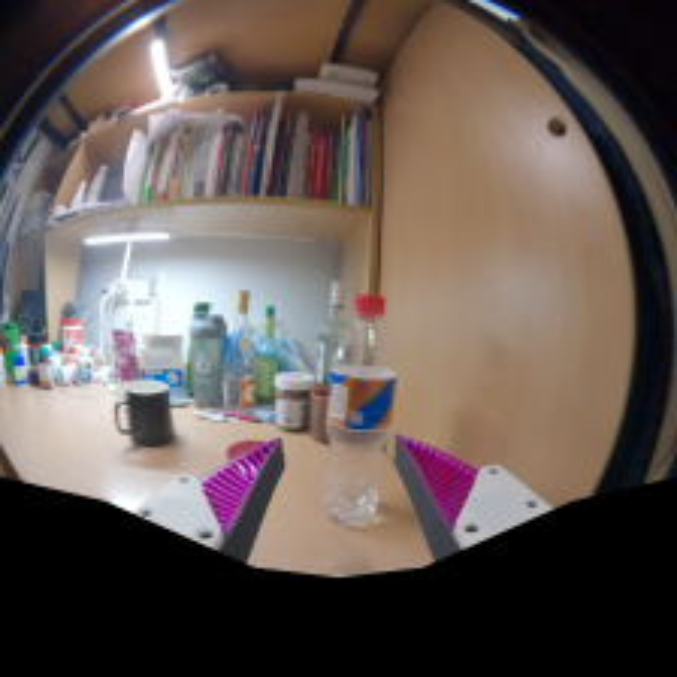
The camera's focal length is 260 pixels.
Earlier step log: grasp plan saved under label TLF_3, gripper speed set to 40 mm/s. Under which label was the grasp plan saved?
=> The grasp plan was saved under the label TLF_3.
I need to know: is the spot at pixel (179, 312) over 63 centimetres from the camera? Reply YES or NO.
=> YES
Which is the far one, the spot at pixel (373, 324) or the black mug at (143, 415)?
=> the black mug at (143, 415)
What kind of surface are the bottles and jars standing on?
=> They are standing on a light wood-coloured desk beneath a bookshelf.
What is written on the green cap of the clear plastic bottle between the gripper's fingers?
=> The cap is red, not green.
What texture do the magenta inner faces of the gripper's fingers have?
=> Ridged, with parallel ribs
